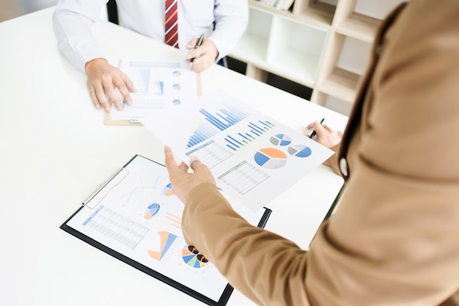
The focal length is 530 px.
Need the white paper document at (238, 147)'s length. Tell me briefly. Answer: I'd guess 13.3 in.
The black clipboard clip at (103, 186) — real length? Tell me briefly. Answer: It measures roughly 4.0 in.
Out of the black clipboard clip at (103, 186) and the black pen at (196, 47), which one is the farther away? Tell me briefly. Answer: Probably the black pen.
